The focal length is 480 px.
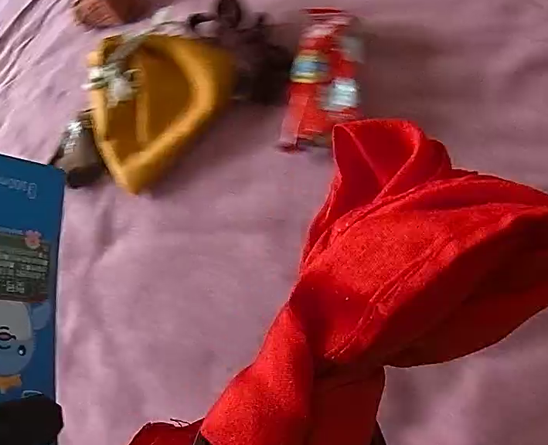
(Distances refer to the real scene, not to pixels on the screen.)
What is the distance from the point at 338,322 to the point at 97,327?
238mm

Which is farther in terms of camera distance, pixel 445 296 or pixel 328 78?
pixel 328 78

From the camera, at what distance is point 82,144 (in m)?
0.339

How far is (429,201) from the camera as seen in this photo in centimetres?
9.0

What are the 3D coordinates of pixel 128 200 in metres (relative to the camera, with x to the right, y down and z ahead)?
(-0.099, -0.018, 0.318)

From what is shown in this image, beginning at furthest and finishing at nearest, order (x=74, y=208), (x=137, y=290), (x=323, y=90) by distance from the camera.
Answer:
(x=74, y=208) → (x=137, y=290) → (x=323, y=90)

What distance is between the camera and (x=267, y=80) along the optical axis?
11.24 inches

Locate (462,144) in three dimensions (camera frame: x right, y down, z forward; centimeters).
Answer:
(10.1, -4.6, 24.3)

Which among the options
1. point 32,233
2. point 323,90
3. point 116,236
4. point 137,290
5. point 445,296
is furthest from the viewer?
point 116,236

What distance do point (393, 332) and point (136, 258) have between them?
9.30 inches

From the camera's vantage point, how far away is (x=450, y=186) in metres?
0.089

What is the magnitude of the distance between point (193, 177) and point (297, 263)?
3.77 inches

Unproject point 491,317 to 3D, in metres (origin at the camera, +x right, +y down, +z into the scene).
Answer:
(0.044, 0.018, 0.086)

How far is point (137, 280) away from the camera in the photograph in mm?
289

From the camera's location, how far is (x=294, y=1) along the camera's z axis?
329 mm

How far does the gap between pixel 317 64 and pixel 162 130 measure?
114 mm

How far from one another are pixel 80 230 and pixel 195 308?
0.124 meters

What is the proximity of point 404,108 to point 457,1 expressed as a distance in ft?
0.327

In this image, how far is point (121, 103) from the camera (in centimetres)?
32.1

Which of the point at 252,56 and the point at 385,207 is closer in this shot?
the point at 385,207

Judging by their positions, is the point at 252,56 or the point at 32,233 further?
the point at 252,56

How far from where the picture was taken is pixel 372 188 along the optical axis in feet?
0.362

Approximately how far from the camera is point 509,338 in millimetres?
199
